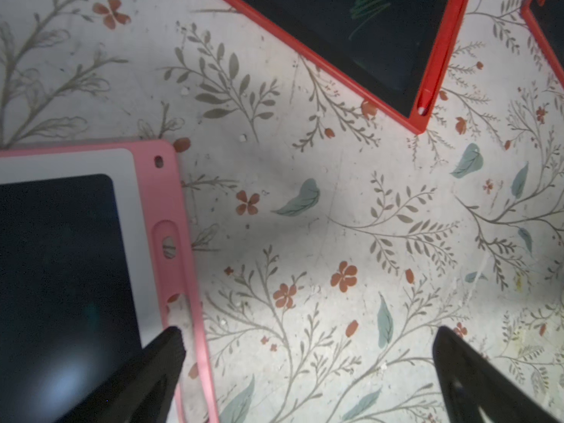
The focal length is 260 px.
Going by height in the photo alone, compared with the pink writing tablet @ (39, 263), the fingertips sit lower.
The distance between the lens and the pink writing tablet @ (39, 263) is 0.095 meters.
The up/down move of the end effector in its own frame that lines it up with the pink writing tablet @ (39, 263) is 0.024 meters up.
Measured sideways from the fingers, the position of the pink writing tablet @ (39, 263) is 0.099 meters to the left.
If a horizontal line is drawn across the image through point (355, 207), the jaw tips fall below it.
